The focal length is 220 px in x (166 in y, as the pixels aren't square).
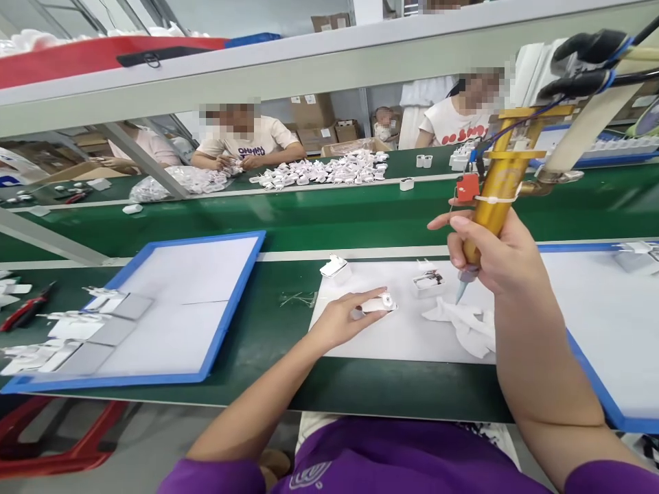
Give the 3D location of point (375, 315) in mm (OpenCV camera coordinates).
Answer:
(70, 137, 328)

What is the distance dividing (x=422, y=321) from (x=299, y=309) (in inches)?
9.39

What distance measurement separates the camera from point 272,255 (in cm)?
59.6

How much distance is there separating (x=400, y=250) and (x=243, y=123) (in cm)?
100.8

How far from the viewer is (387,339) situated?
0.356 meters

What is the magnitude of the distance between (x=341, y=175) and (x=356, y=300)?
706 mm

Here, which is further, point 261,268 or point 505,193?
point 261,268

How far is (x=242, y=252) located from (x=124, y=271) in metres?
0.324

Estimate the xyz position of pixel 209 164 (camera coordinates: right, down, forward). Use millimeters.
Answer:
(-538, -502, 1109)

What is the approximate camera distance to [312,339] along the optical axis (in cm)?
30.9

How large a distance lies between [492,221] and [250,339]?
0.471 metres

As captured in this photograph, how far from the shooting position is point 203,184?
1.023 meters

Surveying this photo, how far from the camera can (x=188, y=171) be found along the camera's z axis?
3.665 feet

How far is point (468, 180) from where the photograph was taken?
17.0 cm

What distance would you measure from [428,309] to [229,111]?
3.899ft

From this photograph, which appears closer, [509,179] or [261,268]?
[509,179]

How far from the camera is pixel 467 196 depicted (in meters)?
0.178

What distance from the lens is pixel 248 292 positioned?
0.539 m

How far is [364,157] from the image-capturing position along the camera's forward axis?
37.28 inches

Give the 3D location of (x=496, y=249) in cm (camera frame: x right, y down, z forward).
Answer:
(13.7, 0.3, 16.6)
